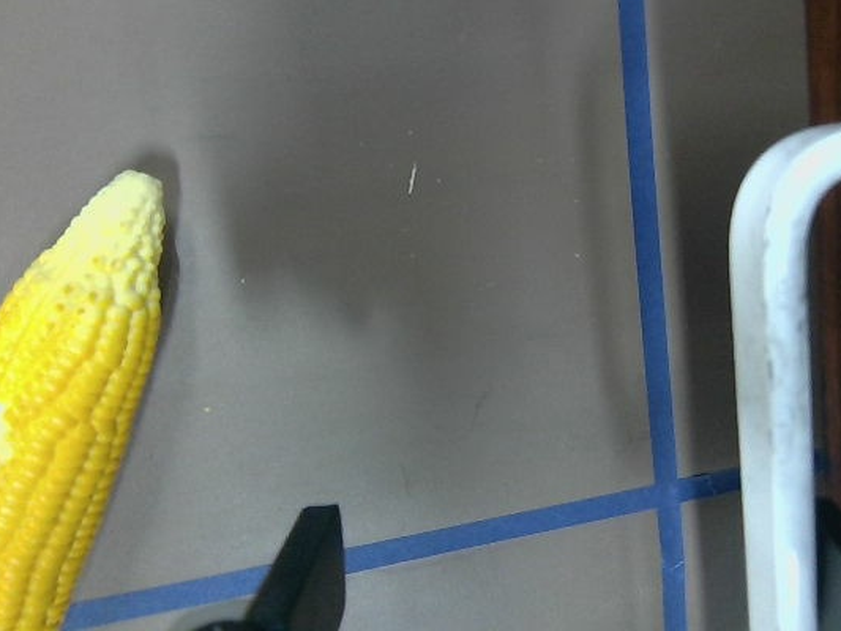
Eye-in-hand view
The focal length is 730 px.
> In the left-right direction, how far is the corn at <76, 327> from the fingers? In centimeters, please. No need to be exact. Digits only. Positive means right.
-13
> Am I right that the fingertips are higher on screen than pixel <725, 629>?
yes
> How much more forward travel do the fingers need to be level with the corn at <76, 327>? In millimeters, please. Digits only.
37
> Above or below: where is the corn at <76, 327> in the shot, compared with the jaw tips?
above
